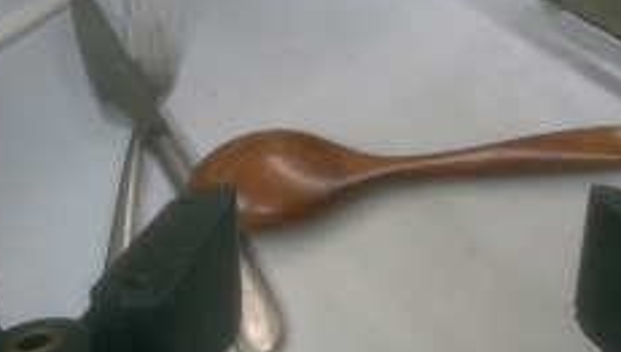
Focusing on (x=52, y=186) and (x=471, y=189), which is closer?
(x=471, y=189)

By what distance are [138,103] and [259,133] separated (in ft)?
0.240

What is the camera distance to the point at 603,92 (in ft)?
0.737

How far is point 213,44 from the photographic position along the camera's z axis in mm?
285

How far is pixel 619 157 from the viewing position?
0.201 metres

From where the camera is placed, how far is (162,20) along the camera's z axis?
0.989 ft

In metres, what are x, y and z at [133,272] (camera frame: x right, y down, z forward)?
(-0.022, 0.012, 0.076)

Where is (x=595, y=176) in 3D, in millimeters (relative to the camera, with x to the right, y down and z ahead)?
(105, 0, 208)

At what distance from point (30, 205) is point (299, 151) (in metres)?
0.124

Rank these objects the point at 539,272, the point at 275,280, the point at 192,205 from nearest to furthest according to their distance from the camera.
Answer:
the point at 192,205
the point at 539,272
the point at 275,280

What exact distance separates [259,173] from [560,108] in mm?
121

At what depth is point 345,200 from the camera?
0.742 ft

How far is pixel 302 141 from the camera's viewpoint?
222 millimetres

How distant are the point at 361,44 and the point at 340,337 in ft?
0.436

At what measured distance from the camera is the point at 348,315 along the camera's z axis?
0.203m

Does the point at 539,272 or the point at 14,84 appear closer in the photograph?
the point at 539,272

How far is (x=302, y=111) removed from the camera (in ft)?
0.831

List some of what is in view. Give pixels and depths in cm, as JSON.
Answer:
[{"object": "wooden spoon", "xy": [380, 167], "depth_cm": 21.5}]
